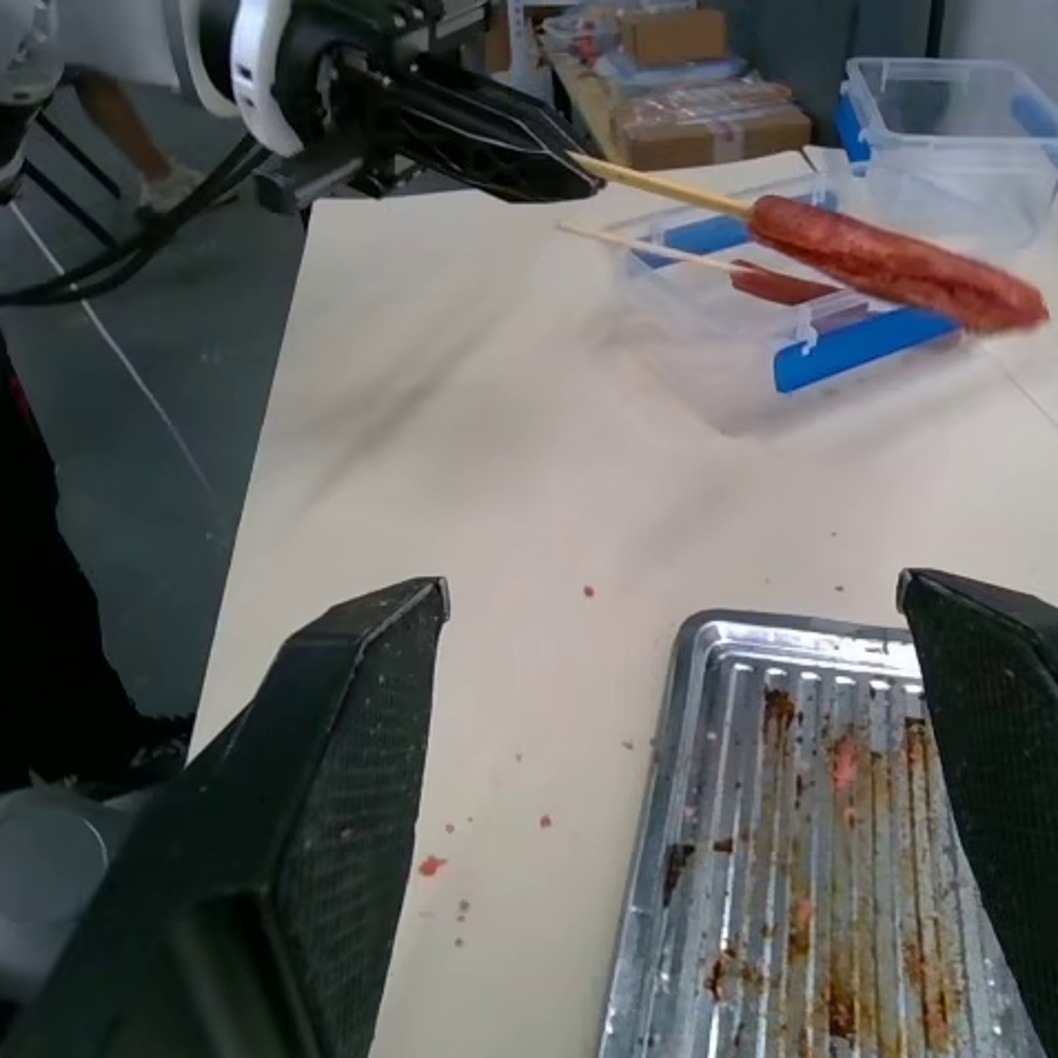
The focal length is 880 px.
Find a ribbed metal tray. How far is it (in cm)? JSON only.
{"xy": [806, 926], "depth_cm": 25.4}
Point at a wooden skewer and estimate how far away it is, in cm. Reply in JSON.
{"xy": [646, 249], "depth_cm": 44.5}
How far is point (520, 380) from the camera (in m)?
0.47
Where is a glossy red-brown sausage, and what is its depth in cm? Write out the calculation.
Pixel: (883, 265)
Endpoints: (887, 299), (909, 238)
Apparent size = √((909 − 887)² + (299 − 238)²) = 65 px
Real size ≈ 2.3 cm
Depth = focal length × real size / apparent size = 880 × 2.3 / 65 = 31.1 cm
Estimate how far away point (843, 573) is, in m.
0.36
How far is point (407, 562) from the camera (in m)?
0.38
